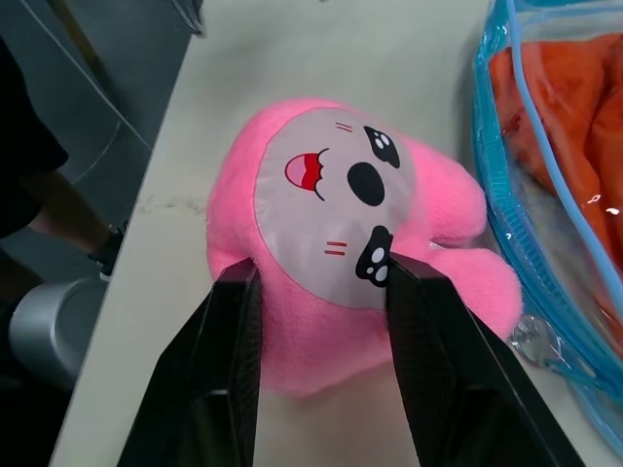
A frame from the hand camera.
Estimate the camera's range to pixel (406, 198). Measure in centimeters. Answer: I'd estimate 11.3 cm.
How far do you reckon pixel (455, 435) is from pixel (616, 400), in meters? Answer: It's about 0.085 m.
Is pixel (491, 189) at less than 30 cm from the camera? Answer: Yes
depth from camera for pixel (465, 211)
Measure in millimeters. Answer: Around 133 mm.
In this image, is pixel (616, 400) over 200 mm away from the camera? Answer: No
